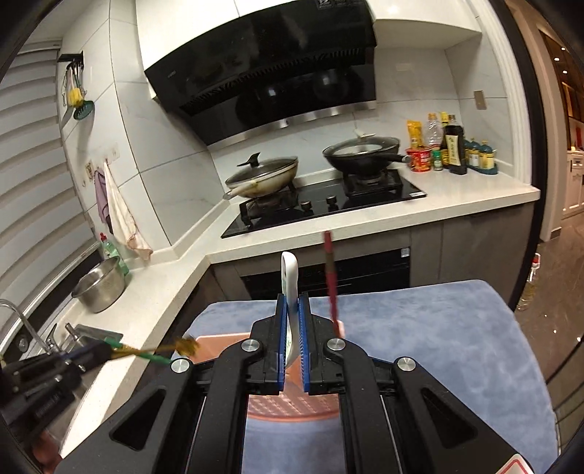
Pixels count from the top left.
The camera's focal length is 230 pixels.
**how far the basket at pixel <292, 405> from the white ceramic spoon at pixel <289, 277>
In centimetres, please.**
20.8 centimetres

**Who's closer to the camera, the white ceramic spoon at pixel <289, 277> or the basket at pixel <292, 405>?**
the white ceramic spoon

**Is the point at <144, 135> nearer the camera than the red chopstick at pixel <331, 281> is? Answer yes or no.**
no

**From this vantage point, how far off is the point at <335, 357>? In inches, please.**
2.7 inches

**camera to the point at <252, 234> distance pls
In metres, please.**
0.787 metres

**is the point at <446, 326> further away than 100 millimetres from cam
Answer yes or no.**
yes

